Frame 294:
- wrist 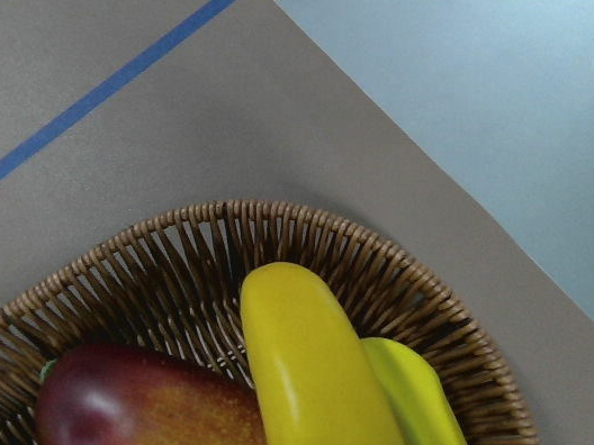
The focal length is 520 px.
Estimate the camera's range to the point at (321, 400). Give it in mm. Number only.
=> 148
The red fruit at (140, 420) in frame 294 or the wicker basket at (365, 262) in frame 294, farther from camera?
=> wicker basket
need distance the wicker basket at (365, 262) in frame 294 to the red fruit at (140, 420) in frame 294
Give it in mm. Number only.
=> 110
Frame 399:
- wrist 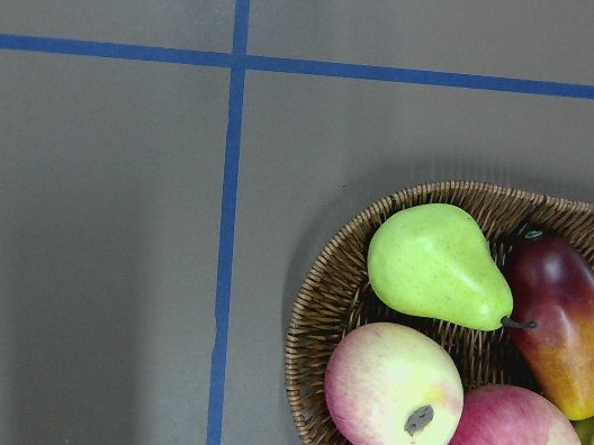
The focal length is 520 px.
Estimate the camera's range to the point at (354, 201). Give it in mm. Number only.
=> 375
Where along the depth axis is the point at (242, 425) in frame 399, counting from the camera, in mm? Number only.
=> 364
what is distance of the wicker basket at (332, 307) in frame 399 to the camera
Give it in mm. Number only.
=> 359
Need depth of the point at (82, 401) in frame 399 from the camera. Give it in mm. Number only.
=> 351
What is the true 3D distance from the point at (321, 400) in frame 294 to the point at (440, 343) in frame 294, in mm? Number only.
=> 88
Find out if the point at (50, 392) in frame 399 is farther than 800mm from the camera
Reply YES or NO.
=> NO
